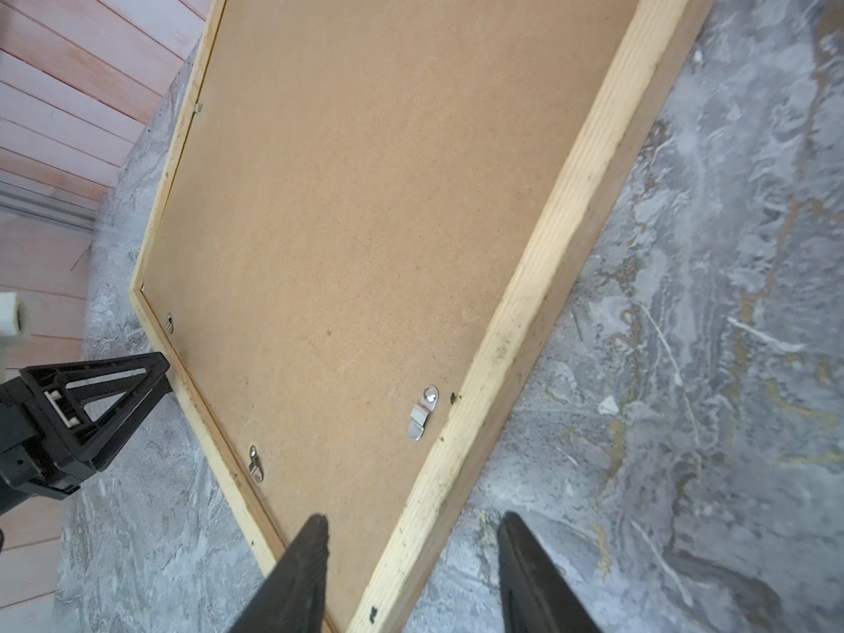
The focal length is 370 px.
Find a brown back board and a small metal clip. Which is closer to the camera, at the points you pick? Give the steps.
Brown back board: pixel (405, 147), depth ≈ 18.9 cm
Small metal clip: pixel (417, 424), depth ≈ 16.5 cm
Depths: 16.5 < 18.9
Closer to the camera: small metal clip
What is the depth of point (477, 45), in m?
0.170
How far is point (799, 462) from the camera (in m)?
0.096
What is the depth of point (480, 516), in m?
0.147
